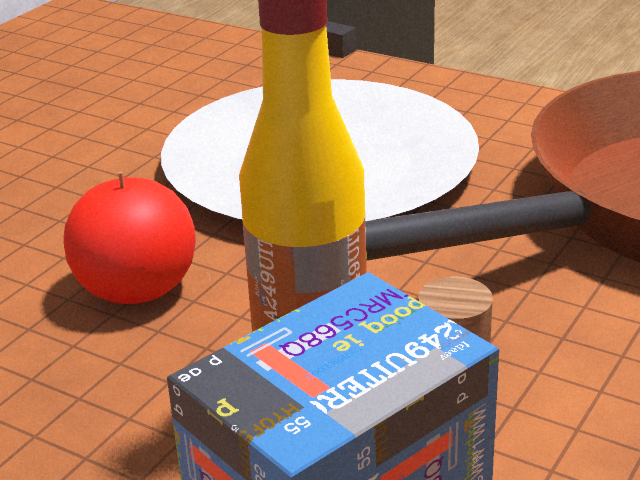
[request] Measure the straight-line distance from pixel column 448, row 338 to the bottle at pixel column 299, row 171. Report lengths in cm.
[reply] Around 15.0 centimetres, point to point.
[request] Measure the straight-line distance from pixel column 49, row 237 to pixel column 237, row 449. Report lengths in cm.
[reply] Around 44.4 centimetres, point to point.
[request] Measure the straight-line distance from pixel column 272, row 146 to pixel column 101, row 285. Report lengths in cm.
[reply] Around 19.6 centimetres, point to point.
